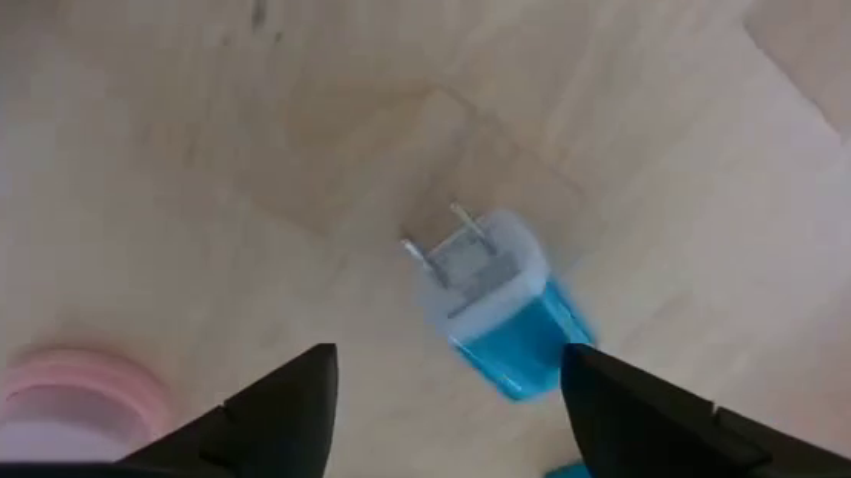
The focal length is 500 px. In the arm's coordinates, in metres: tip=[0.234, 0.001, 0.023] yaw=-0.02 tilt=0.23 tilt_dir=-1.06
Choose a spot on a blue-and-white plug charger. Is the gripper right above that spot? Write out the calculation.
Blue-and-white plug charger: at (499, 307)
Spot straight below the gripper: (431, 295)
Gap right in the image ~ 0.009 m
Gap up in the image ~ 0.015 m, ignoring height (the point only appears below the landing spot because of the viewpoint)
Image right, in the arm's axes = (cos(yaw), sin(yaw)) = (cos(-0.02), sin(-0.02)) = (1.000, -0.020)
Image up, in the arm's axes = (-sin(yaw), cos(yaw)) = (0.020, 1.000)
Move = gap right * image right + gap up * image up = 0.009 * (1.000, -0.020) + 0.015 * (0.020, 1.000) = (0.009, 0.015) m
Goal = tip + move = (0.234, 0.001) + (0.009, 0.015) = (0.243, 0.016) m
Distance to move = sqrt(0.009**2 + 0.015**2) = 0.017 m
Lined up (within 0.02 m)? 0.017 < 0.02, so yes
